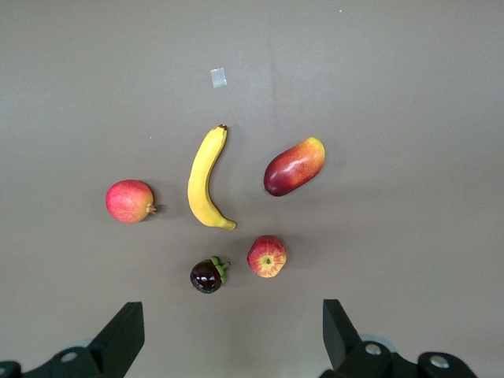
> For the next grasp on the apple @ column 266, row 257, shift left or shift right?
right
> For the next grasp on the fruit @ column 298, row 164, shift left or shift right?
right
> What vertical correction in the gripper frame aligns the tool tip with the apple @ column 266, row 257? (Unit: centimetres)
down by 8.4 centimetres
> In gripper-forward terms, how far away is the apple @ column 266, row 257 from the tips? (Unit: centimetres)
36.3 centimetres
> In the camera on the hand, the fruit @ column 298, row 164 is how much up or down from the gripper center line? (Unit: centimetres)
up by 7.7 centimetres
